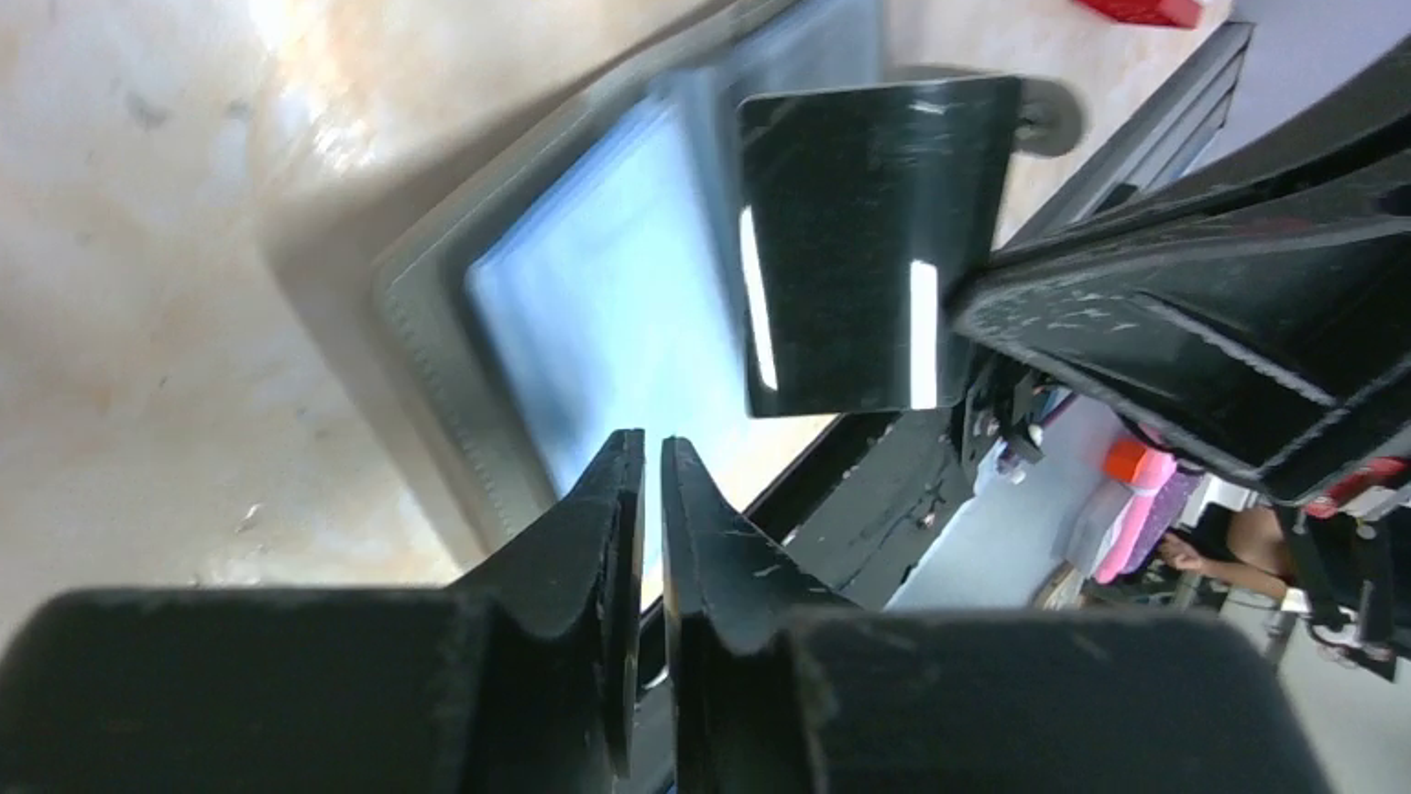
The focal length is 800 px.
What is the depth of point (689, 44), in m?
0.165
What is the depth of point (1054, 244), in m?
0.172
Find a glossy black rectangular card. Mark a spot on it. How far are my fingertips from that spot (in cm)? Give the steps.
Where the fingertips would meet: pixel (647, 457), depth ~ 14.9 cm
Glossy black rectangular card: pixel (875, 244), depth ~ 17.1 cm
Forward = object depth - fingertip depth = 17.1 - 14.9 = 2.2 cm
Right of the fingertips ~ 4.9 cm
Down from the fingertips ~ -4.3 cm
Distance = sqrt(forward**2 + right**2 + down**2) = sqrt(2.2**2 + 4.9**2 + (-4.3)**2) = 6.9 cm
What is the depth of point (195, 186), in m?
0.109
